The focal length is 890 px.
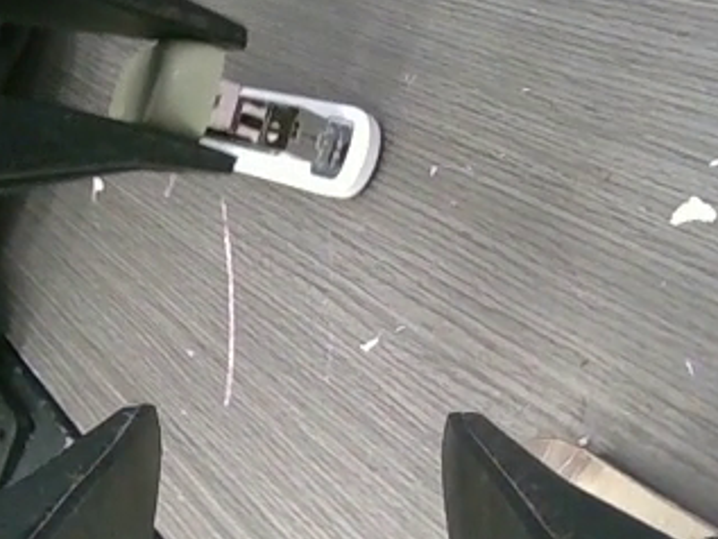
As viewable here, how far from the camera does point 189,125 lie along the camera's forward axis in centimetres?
24.7

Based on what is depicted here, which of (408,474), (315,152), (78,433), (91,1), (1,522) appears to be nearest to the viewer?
(1,522)

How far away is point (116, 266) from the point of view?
1.282 feet

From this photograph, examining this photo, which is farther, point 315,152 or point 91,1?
point 315,152

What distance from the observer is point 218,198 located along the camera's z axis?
1.139 ft

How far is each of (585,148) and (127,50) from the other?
0.810 feet

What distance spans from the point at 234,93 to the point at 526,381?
0.381 feet

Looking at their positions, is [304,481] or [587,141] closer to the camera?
[587,141]

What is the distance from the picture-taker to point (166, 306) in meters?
0.360

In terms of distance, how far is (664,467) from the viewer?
21.5 cm

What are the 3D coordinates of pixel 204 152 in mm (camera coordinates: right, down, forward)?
(-43, -33, 250)

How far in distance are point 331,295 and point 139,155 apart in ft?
0.295

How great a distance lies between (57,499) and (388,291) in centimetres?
19.0

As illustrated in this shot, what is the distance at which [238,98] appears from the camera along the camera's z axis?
26.6 centimetres

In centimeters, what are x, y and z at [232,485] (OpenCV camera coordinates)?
(-4.6, 7.8, 31.7)

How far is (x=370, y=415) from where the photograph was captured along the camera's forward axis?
0.278 metres

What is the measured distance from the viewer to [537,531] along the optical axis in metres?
0.092

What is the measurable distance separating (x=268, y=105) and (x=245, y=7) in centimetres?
9.5

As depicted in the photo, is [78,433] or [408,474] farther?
[78,433]

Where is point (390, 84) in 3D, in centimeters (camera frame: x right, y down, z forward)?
(1.0, -6.0, 29.5)

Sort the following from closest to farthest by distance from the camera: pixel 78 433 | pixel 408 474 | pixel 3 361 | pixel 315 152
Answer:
pixel 408 474, pixel 315 152, pixel 78 433, pixel 3 361

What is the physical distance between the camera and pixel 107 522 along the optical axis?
0.110 meters

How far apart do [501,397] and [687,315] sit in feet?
0.182
